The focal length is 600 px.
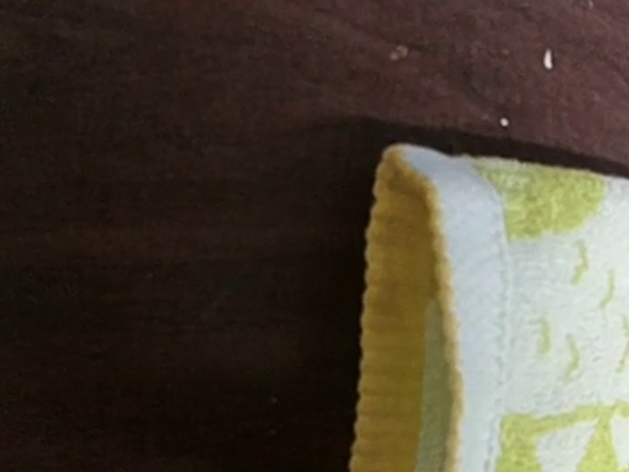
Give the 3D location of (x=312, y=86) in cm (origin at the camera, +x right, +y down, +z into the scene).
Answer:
(-0.1, -2.9, 11.5)

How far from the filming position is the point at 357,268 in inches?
4.61

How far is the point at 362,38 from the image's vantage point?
118 mm

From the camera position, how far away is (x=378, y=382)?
0.110 m

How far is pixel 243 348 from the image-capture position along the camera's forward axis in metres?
0.110

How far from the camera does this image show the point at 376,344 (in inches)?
4.36

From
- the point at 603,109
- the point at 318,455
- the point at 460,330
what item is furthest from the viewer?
the point at 603,109

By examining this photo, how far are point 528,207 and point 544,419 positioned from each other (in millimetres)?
47

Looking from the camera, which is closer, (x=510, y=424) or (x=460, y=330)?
(x=460, y=330)

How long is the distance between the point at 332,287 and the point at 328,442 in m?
0.031

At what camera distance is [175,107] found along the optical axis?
0.108m

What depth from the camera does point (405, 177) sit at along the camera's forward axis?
0.105 meters

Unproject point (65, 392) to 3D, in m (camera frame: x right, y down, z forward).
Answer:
(-0.046, 0.026, 0.100)

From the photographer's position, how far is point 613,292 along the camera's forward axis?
12.6 cm

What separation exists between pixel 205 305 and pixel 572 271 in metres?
0.077

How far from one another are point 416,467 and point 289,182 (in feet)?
0.196

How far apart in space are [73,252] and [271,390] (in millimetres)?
45

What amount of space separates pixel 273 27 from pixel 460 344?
0.227 ft

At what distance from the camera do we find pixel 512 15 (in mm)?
129

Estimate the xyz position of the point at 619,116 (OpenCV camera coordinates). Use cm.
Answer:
(7.7, -3.3, 13.9)

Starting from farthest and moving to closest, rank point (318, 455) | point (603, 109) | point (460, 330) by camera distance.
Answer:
point (603, 109) > point (318, 455) > point (460, 330)

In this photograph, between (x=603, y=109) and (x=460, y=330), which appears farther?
(x=603, y=109)

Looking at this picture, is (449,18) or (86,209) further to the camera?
(449,18)
